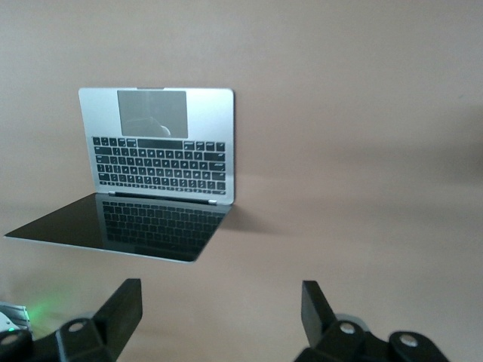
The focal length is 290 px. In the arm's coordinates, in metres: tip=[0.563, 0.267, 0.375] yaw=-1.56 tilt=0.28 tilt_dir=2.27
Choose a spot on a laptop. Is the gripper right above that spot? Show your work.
Laptop: at (155, 173)
Spot straight below the gripper: (282, 154)
Offset right in the picture ≈ -0.245 m
Offset up in the picture ≈ -0.042 m
Picture right, in the arm's axes = (cos(yaw), sin(yaw)) = (cos(-1.56), sin(-1.56)) = (0.011, -1.000)
Picture up, in the arm's axes = (-sin(yaw), cos(yaw)) = (1.000, 0.011)
Move = offset right * picture right + offset up * picture up = -0.245 * (0.011, -1.000) + (-0.042) * (1.000, 0.011) = (-0.045, 0.245) m
Goal = tip + move = (0.563, 0.267) + (-0.045, 0.245) = (0.518, 0.512) m
Length of the move = sqrt((-0.045)^2 + 0.245^2) = 0.249 m
Lined up (within 0.02 m)? 0.249 >= 0.02, so no
